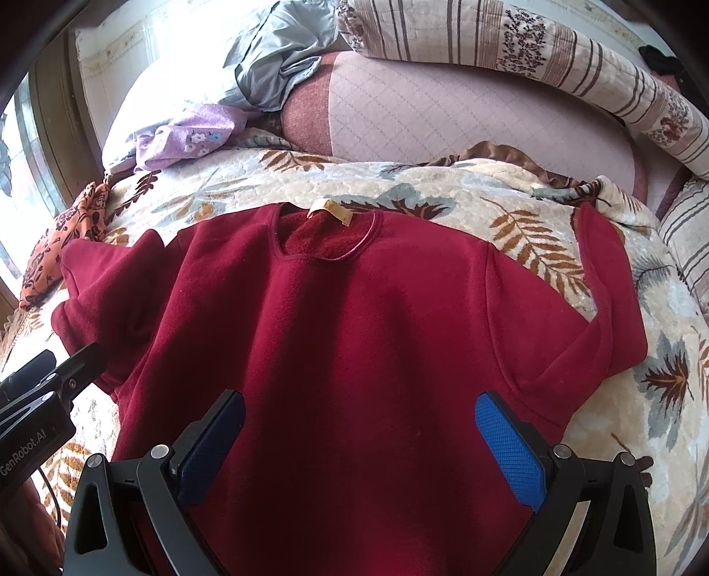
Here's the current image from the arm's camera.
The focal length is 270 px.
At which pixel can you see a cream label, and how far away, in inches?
(330, 208), 10 inches
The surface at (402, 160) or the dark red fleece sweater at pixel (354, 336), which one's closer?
The dark red fleece sweater at pixel (354, 336)
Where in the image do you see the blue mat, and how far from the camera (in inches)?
I'd need a view that shows the blue mat, and this one doesn't.
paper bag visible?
No
